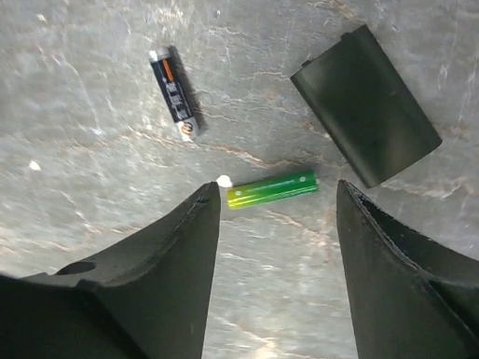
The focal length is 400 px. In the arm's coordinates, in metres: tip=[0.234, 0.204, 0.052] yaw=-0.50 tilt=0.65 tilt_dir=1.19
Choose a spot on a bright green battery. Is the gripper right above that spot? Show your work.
Bright green battery: at (254, 194)
Where the gripper would land: (286, 159)
Gap right in the picture ≈ -0.014 m
Gap up in the picture ≈ -0.016 m
Picture right, in the arm's axes = (cos(yaw), sin(yaw)) = (cos(-0.50), sin(-0.50)) = (0.878, -0.479)
Picture up, in the arm's axes = (-sin(yaw), cos(yaw)) = (0.479, 0.878)
Move = gap right × picture right + gap up × picture up = -0.014 × (0.878, -0.479) + (-0.016) × (0.479, 0.878) = (-0.020, -0.007) m
Target = tip + move = (0.234, 0.204) + (-0.020, -0.007) = (0.214, 0.197) m
Distance to move = √((-0.020)² + (-0.007)²) = 0.021 m
Lined up (within 0.02 m)? 0.021 ≥ 0.02, so no
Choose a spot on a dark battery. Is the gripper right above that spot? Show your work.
Dark battery: at (163, 64)
Where the gripper would land: (286, 159)
Gap right in the picture ≈ -0.053 m
Gap up in the picture ≈ 0.044 m
Picture right, in the arm's axes = (cos(yaw), sin(yaw)) = (cos(-0.50), sin(-0.50)) = (0.878, -0.479)
Picture up, in the arm's axes = (-sin(yaw), cos(yaw)) = (0.479, 0.878)
Move = gap right × picture right + gap up × picture up = -0.053 × (0.878, -0.479) + 0.044 × (0.479, 0.878) = (-0.025, 0.064) m
Target = tip + move = (0.234, 0.204) + (-0.025, 0.064) = (0.209, 0.268) m
Distance to move = √((-0.025)² + 0.064²) = 0.069 m
Lined up (within 0.02 m)? 0.069 ≥ 0.02, so no
